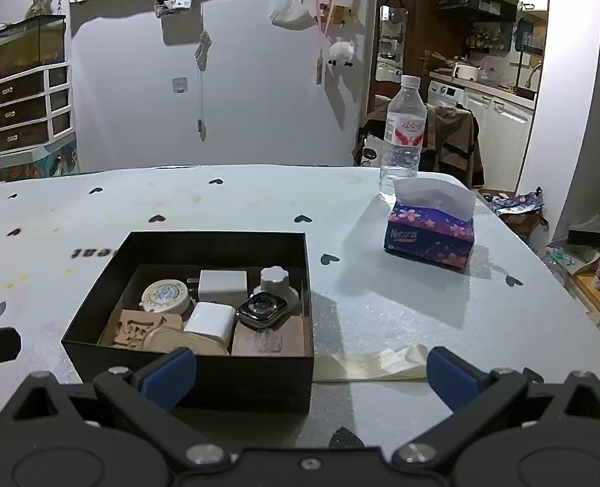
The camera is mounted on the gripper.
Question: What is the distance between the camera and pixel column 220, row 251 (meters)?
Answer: 0.39 meters

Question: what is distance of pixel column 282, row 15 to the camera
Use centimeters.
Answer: 106 centimeters

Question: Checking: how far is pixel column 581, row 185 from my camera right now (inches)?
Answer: 52 inches

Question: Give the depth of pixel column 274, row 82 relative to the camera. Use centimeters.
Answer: 119 centimeters

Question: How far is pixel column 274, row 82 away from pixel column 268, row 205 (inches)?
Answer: 31 inches

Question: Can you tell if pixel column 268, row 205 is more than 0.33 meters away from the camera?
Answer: yes

